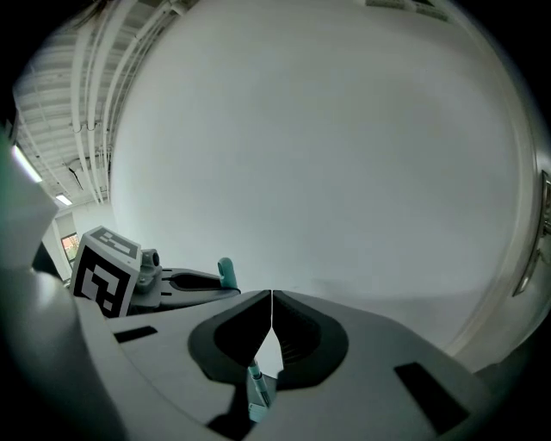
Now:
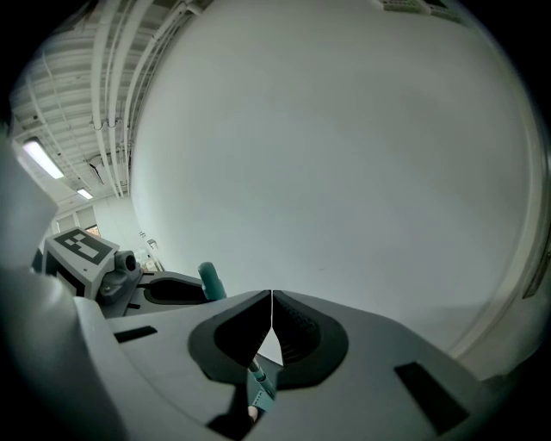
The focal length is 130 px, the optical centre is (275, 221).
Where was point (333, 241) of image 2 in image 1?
[307, 259]
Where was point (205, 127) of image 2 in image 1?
[173, 133]
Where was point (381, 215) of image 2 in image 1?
[361, 230]
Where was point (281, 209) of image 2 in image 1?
[249, 223]
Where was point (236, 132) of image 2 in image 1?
[201, 137]
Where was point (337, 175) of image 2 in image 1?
[307, 184]
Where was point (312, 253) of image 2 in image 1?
[285, 271]
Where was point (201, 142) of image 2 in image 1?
[169, 149]
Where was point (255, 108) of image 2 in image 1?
[220, 110]
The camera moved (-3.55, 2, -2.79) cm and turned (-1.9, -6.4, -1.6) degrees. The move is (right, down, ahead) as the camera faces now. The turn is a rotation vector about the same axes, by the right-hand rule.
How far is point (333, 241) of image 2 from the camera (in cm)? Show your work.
Same point in image 1: (307, 259)
Lens distortion: small
With the camera's turn undone = (307, 259) rotated by (1.9, 6.4, 1.6) degrees = (321, 257)
Shift in y = 257 - 241 = 16 px
Pixels from centre = 257 - 221 = 36 px
Depth = (focal length * move down - pixels from centre * move ahead) / shift = (130 * 2 - 36 * (-2.79)) / 16 = (260 - (-100.44)) / 16 = 360.44 / 16 = 22.5 cm
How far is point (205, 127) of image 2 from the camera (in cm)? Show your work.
Same point in image 1: (173, 133)
Lens distortion: too large to triangulate
Depth ~ 31.5 cm
